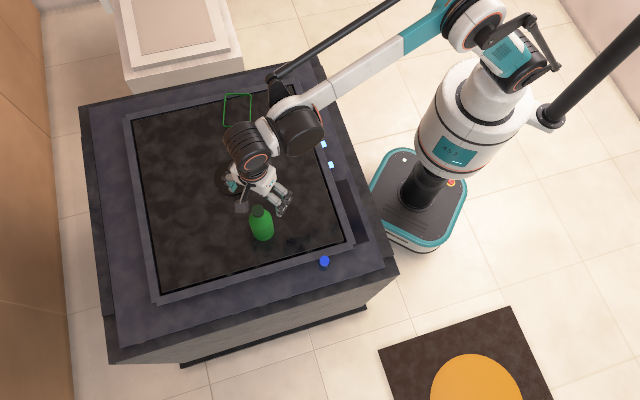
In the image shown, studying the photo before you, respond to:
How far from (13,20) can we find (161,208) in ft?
6.026

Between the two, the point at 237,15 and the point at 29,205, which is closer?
the point at 29,205

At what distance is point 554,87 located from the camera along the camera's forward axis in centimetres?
259.4

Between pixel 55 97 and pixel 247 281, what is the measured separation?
1.971 meters

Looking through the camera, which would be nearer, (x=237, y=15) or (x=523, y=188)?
(x=523, y=188)

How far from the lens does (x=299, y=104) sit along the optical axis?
0.760 metres

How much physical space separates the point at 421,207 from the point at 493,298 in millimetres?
609

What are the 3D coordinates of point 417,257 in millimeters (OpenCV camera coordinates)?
(511, 301, 2141)

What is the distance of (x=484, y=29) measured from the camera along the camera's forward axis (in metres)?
0.732

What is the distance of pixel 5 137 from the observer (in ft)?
6.027

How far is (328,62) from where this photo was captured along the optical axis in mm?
2575

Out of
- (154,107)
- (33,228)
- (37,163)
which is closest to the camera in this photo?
(154,107)

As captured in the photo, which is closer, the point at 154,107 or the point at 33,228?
the point at 154,107

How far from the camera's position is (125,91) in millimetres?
2422

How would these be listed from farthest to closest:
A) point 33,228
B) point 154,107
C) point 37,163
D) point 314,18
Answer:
point 314,18 → point 37,163 → point 33,228 → point 154,107

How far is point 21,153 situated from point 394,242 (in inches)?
73.06

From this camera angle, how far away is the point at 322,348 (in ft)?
6.410

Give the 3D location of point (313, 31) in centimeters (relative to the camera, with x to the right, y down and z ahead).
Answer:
(-4.2, -109.7, 266.1)

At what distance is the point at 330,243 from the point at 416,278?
1033mm

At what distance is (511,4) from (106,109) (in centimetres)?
272.8

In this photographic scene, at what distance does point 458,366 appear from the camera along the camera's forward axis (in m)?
1.937

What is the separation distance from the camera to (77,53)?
8.213 feet

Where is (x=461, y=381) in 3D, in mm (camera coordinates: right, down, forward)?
(663, 850, 1914)
